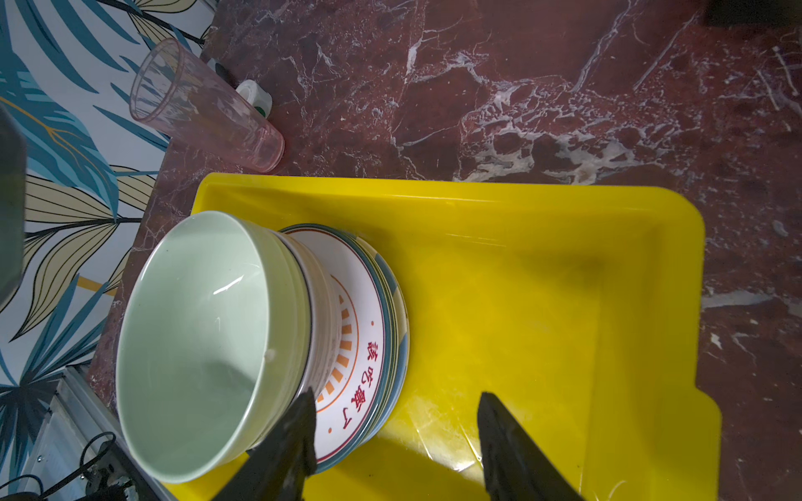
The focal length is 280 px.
How far left or right should I steer the arm to line up with the yellow tray at pixel (542, 304)? Roughly is fine. Say it as you would aloud.
right by five inches

The white plate at pixel (371, 299) right of the gripper? (Y/N)
N

Tell me the distance from the viewpoint to the white plate at pixel (371, 299). Roughly is fine. Say it as you would aloud.
nine inches

